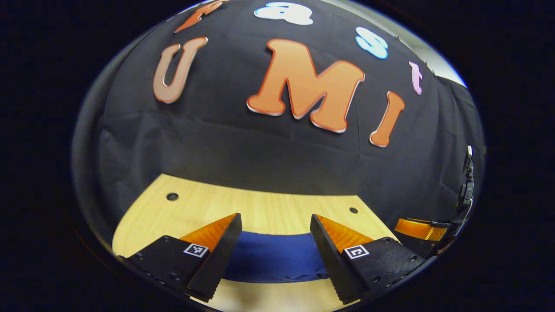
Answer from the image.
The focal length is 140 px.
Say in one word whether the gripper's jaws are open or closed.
Open
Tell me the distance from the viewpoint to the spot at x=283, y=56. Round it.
Approximately 13 inches.
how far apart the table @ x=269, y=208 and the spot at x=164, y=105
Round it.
Approximately 27 inches.
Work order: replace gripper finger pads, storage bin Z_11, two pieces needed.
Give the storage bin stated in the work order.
Bin Z_11
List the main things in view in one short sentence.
Colourful letters on a black backdrop, a pale wooden surface, something dark blue, and two black and orange gripper fingers are in view.
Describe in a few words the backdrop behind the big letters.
A dark, black cloth
